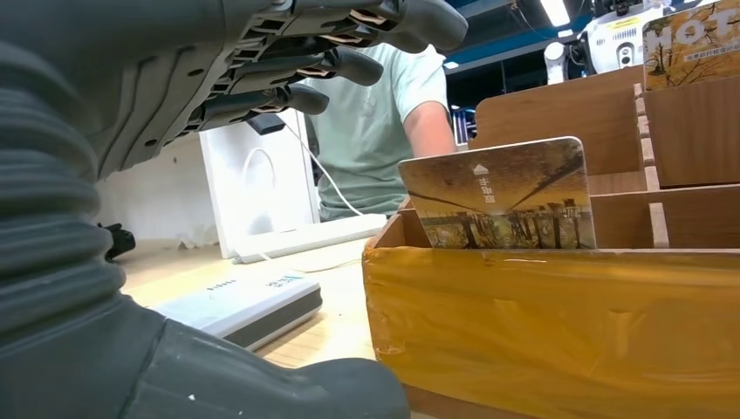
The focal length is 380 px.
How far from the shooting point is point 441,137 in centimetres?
70.8
